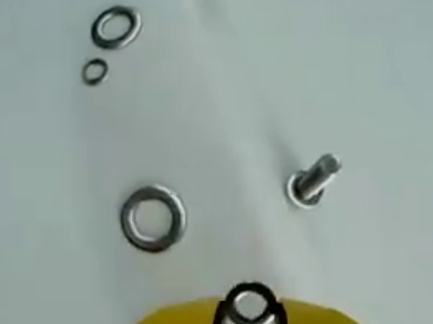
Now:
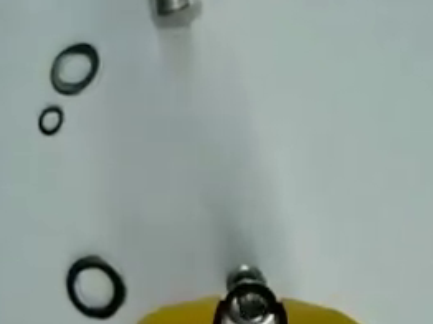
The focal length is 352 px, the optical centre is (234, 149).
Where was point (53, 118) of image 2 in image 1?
[97, 69]
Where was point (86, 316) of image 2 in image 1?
[143, 252]
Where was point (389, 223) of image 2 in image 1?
[416, 131]
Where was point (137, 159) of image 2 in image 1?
[184, 93]
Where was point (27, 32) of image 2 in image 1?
[60, 3]
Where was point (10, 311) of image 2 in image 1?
[56, 264]
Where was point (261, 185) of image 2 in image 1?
[301, 104]
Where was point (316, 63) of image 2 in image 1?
[330, 7]
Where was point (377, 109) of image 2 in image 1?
[387, 40]
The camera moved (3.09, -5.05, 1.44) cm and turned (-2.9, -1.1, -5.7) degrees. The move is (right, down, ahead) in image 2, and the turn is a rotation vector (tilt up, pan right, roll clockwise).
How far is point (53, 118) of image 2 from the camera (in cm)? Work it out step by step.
Same point in image 1: (97, 69)
Lens distortion: too large to triangulate
Estimated depth ≈ 18.9 cm
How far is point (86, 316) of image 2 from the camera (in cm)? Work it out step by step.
Same point in image 1: (143, 252)
Lens distortion: too large to triangulate
Estimated depth ≈ 16.2 cm
